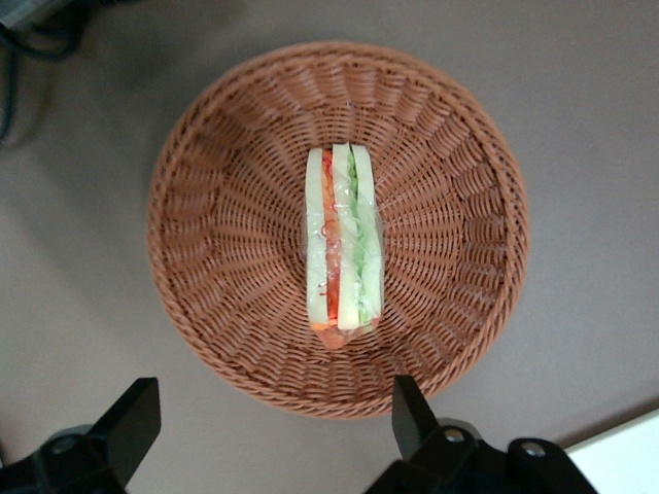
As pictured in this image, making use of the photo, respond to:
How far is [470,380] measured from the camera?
1.240 ft

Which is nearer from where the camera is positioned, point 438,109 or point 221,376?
point 438,109

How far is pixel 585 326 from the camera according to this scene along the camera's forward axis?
14.07 inches

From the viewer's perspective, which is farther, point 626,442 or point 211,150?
point 626,442

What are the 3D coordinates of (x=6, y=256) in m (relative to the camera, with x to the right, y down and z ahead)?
(-0.324, 0.005, 0.395)

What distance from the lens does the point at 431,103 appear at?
11.40 inches

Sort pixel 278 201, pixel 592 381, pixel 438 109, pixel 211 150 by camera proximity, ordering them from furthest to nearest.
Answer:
pixel 592 381
pixel 278 201
pixel 211 150
pixel 438 109

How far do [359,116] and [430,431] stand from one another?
0.873 feet

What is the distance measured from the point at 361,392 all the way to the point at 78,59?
0.381 meters

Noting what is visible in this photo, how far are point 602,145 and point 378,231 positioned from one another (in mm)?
209

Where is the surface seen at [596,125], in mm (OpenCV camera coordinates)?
(215, -103, 322)

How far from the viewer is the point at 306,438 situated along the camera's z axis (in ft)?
1.337

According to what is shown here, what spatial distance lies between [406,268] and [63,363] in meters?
0.368

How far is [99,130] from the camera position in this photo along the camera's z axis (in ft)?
1.182

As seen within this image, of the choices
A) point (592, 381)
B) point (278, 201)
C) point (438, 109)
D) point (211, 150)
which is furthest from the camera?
point (592, 381)

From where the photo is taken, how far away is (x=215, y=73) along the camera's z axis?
34.1 cm

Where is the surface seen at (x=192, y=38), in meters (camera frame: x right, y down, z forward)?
(-0.119, -0.182, 0.337)

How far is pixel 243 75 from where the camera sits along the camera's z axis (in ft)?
0.934

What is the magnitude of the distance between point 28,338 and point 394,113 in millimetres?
428

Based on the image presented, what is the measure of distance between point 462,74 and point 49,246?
41.3 centimetres

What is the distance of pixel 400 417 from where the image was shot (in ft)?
0.455

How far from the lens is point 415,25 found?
1.048 ft
